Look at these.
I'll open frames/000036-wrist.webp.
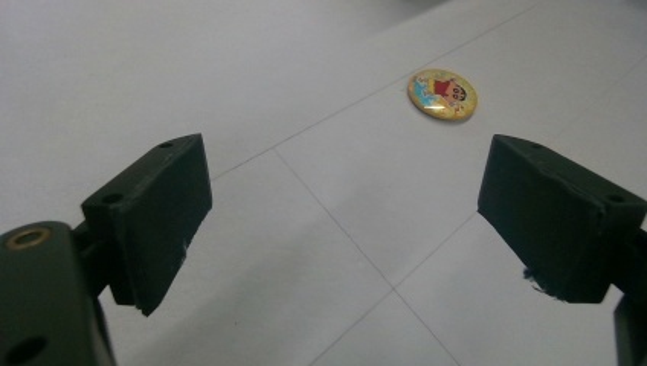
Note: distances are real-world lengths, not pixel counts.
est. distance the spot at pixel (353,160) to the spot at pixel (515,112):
4.7 in.
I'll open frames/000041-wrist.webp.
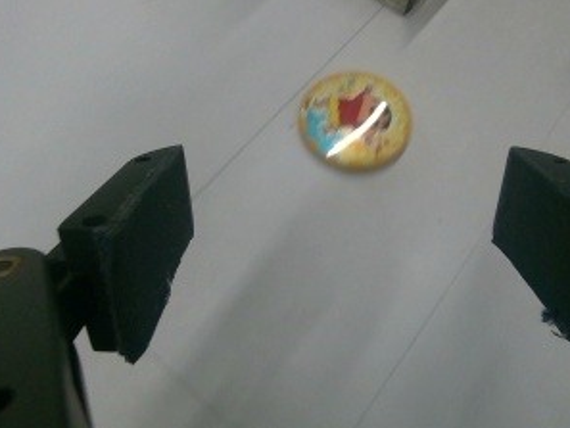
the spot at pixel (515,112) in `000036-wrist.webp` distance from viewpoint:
8.5 in.
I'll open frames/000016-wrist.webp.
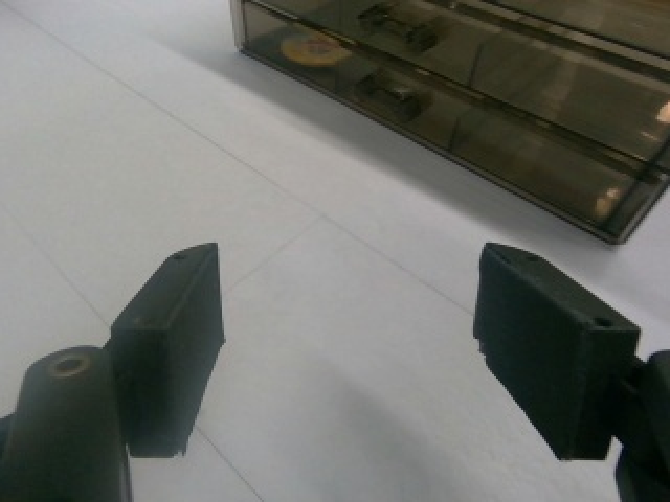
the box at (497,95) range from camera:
7.4 in.
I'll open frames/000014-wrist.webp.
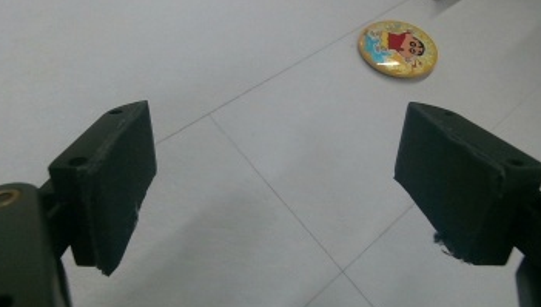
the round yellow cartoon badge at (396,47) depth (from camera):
7.5 in.
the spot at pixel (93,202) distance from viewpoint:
2.7 in.
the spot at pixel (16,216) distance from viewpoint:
2.3 in.
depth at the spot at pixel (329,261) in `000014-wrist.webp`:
5.3 in.
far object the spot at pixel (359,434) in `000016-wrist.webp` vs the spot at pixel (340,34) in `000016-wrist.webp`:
The spot at pixel (340,34) in `000016-wrist.webp`.
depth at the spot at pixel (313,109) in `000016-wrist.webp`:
9.6 in.
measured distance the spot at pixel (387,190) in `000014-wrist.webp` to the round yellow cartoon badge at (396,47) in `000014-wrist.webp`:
3.4 in.
